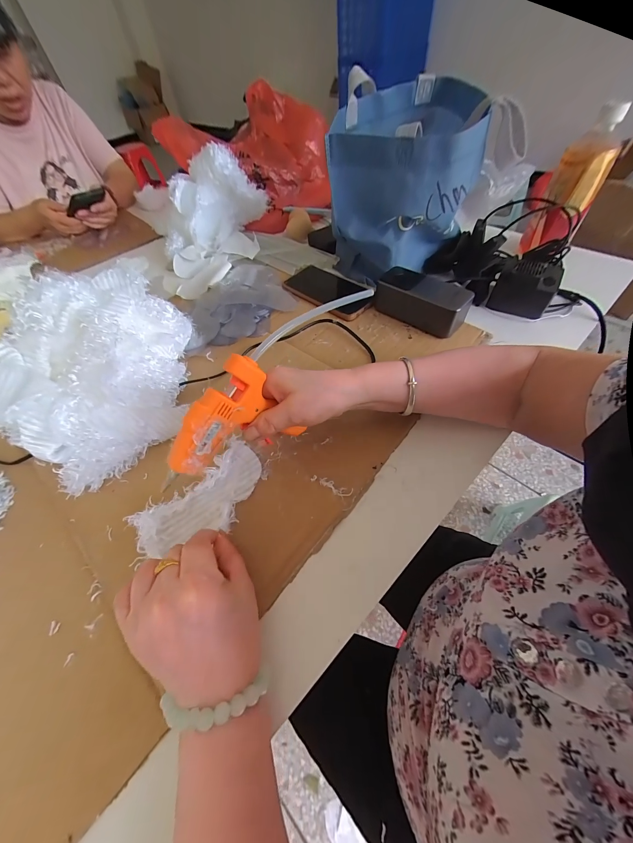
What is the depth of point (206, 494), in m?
0.280
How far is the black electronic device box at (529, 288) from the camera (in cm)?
41.5
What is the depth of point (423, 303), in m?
0.388
